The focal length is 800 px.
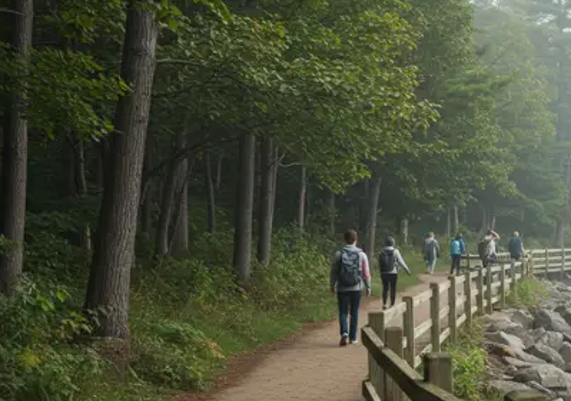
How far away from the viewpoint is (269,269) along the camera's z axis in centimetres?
2095

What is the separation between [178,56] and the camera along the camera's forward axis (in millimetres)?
14693

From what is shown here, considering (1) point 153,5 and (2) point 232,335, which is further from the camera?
(2) point 232,335

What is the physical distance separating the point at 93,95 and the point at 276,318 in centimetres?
822

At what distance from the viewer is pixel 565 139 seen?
5919cm

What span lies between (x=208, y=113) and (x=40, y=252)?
4430mm

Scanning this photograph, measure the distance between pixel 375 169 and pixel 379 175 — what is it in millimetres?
342

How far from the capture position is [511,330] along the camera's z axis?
17933 mm

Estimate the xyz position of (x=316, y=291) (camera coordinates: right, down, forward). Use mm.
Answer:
(865, 2469, 21841)

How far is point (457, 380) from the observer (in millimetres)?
10644

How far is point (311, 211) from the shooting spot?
1396 inches

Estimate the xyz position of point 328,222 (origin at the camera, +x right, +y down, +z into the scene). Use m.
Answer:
(1.77, 0.91, 32.94)

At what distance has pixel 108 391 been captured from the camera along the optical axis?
10.1m

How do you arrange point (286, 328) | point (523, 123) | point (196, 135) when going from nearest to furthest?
point (286, 328) → point (196, 135) → point (523, 123)

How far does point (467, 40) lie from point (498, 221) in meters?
26.0

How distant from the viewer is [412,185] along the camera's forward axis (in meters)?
31.0

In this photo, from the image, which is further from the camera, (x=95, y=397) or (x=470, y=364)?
(x=470, y=364)

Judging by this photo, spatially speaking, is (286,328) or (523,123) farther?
(523,123)

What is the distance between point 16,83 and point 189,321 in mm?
5501

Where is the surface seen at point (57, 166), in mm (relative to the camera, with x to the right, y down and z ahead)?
(-6169, -914, 22858)

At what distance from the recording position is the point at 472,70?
2922 centimetres

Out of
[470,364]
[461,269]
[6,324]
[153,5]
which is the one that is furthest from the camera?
[461,269]

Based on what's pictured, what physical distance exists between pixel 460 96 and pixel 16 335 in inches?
844
